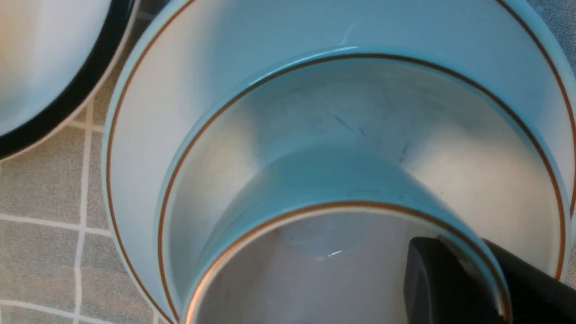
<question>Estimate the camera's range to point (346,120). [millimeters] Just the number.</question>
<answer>137</answer>
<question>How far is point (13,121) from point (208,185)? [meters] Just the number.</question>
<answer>0.079</answer>
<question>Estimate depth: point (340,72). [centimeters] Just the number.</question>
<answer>13.2</answer>
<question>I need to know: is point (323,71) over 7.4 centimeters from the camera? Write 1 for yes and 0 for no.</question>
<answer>1</answer>
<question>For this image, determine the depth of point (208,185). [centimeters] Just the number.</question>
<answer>14.4</answer>
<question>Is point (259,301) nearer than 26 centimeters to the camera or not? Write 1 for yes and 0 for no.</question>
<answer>1</answer>
